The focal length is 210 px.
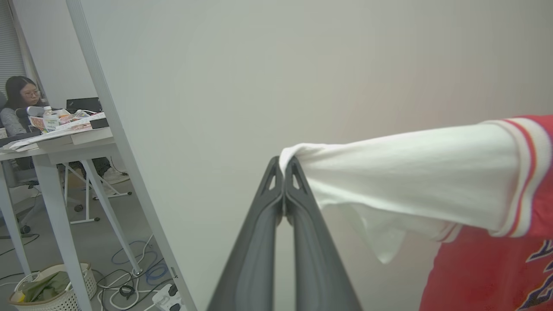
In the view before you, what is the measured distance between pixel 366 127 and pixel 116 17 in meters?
0.40

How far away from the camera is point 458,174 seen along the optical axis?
0.11m

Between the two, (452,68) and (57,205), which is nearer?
(452,68)

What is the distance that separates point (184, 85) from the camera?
0.32 metres

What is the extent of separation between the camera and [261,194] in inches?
3.21

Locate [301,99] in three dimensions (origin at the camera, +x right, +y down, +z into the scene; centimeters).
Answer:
(3.9, -7.5, 31.9)

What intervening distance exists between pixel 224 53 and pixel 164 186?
0.852 feet

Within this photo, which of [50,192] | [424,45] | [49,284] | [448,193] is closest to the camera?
[448,193]

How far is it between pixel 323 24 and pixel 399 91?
149mm

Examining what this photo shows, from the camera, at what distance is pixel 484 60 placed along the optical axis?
293 mm

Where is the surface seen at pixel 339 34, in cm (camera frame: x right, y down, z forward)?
(9.0, -15.9, 29.0)

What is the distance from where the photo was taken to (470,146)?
0.11 meters

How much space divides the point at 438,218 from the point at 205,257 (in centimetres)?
43.7

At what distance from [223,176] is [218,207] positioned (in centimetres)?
6.6

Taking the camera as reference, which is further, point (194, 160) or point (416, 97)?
point (194, 160)

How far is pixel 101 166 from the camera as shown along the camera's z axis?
6.535 ft

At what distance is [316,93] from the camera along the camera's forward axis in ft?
1.04

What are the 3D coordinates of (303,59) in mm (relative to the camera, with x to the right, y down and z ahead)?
(40, -128, 302)

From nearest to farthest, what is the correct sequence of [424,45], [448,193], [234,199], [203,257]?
[448,193] < [424,45] < [234,199] < [203,257]

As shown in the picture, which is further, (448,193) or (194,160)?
(194,160)

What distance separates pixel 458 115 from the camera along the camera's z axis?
1.042 ft

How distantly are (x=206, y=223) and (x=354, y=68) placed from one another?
37.3 centimetres

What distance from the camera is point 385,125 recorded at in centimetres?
32.7
